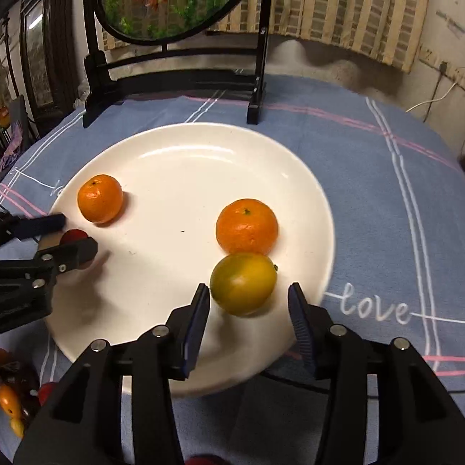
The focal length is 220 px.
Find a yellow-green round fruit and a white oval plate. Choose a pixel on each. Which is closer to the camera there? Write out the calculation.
Yellow-green round fruit: at (242, 281), depth ≈ 11.7 cm
White oval plate: at (178, 175), depth ≈ 20.9 cm
Depths: 11.7 < 20.9
Closer: yellow-green round fruit
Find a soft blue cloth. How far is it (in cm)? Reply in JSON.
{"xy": [417, 250], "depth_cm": 17.1}
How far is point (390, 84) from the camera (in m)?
0.637
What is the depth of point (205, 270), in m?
0.158
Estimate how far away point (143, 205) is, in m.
0.189
